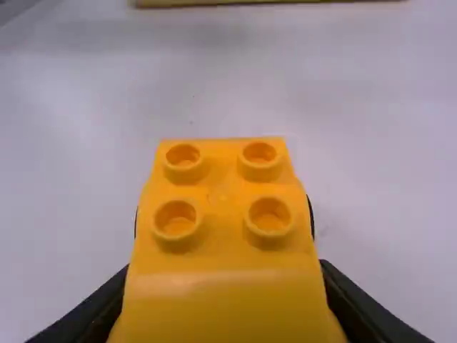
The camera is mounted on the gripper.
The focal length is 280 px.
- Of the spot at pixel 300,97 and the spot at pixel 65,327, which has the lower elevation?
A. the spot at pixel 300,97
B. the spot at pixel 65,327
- A
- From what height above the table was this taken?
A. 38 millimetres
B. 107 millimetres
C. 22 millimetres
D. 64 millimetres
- B
